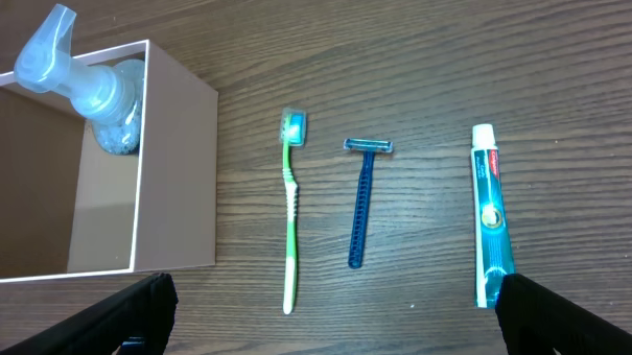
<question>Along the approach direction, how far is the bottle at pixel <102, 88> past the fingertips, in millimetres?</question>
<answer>173 mm</answer>
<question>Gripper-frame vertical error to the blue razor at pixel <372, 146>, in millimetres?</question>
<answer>Down by 36 mm</answer>
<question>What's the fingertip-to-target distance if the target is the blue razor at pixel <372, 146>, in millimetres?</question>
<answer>220 mm</answer>
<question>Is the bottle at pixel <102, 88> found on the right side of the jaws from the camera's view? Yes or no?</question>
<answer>No</answer>
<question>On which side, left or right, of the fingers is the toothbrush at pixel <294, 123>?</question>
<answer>Left</answer>
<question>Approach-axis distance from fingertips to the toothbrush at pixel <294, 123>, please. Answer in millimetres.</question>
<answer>246 mm</answer>
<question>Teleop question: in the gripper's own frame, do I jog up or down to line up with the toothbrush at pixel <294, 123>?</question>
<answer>Down</answer>
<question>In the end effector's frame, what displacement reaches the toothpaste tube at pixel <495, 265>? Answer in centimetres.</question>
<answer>Right by 12.5 cm, down by 10.3 cm, forward by 13.4 cm</answer>
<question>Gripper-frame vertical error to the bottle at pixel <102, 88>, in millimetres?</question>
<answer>Up by 24 mm</answer>
